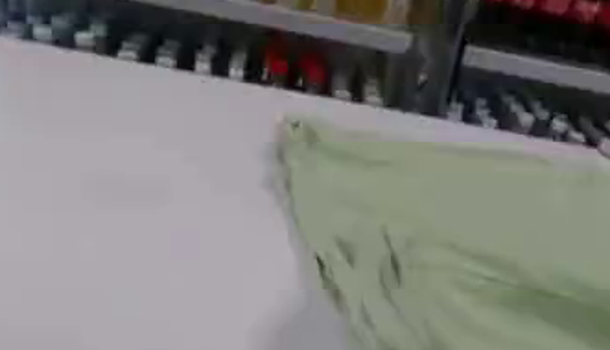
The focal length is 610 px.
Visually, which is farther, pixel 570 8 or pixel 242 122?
pixel 570 8

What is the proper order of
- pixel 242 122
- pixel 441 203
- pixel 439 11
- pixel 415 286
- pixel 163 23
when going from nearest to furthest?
pixel 415 286 < pixel 441 203 < pixel 242 122 < pixel 439 11 < pixel 163 23

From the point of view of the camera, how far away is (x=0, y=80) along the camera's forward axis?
1.541ft

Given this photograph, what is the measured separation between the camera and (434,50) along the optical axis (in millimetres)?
1179

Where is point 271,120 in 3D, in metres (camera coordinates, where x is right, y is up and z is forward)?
(-0.025, 0.042, 0.498)

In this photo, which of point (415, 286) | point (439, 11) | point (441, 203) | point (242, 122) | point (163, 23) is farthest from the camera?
point (163, 23)

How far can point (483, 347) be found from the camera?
272 millimetres

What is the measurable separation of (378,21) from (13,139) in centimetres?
96.2

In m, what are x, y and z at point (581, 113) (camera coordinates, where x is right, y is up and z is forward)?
(0.718, 0.162, 1.521)

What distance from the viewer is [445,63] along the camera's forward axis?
1.184 metres

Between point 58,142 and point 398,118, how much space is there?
29.3 cm

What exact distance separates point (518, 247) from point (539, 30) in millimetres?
1041

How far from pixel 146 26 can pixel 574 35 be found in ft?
3.100

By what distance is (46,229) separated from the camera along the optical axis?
0.311m

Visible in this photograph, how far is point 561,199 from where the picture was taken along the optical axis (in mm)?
457

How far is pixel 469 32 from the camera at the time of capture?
1263mm

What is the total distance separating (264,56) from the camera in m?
1.350

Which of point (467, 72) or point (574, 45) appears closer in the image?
point (574, 45)

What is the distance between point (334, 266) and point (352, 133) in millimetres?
194

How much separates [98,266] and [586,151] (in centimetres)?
47.9

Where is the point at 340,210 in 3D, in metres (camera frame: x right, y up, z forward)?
(0.022, -0.022, 0.375)

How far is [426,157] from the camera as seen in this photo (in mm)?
478

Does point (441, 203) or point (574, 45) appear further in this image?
point (574, 45)
